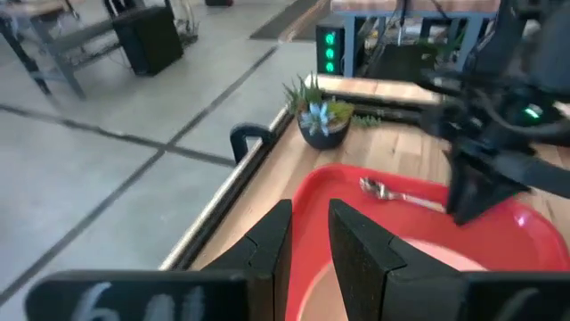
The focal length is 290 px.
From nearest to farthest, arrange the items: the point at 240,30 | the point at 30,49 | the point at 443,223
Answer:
the point at 443,223 → the point at 30,49 → the point at 240,30

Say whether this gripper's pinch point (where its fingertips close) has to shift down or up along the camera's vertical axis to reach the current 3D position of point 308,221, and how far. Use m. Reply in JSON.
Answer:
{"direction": "down", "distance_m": 0.072}

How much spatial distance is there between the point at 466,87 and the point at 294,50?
130.90 inches

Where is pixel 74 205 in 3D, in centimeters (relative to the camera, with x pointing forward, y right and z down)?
(180.1, -134.1, 26.7)

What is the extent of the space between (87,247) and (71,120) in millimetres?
1663

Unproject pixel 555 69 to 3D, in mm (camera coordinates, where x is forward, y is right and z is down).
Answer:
(211, 199, -70)

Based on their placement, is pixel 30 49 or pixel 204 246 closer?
pixel 204 246

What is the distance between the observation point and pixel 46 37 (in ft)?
8.589

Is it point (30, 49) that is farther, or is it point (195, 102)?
point (30, 49)

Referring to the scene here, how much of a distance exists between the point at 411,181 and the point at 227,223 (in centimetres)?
30.5

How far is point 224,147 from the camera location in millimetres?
2106

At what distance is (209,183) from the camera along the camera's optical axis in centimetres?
182.9

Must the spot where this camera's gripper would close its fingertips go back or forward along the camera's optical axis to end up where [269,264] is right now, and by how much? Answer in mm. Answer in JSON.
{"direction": "back", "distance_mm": 49}

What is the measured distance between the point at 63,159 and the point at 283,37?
2762mm

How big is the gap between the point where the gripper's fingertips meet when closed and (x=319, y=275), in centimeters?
26.6

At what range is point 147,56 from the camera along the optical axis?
3.093 meters

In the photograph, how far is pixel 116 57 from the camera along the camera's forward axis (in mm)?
3718

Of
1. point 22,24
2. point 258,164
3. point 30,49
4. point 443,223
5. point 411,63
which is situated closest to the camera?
point 443,223

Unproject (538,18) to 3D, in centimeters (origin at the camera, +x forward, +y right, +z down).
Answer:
(25.1, 22.1, -12.7)

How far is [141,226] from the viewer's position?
161.9 cm

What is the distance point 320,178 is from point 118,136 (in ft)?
7.739

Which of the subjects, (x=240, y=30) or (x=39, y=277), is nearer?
(x=39, y=277)

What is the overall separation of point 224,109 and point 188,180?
34.84 inches

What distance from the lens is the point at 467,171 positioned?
30.3 centimetres

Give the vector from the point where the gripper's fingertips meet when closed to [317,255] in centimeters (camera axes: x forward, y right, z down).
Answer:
(29.7, 3.3, 11.1)

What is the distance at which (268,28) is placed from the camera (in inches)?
159.15

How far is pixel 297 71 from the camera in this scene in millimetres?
2946
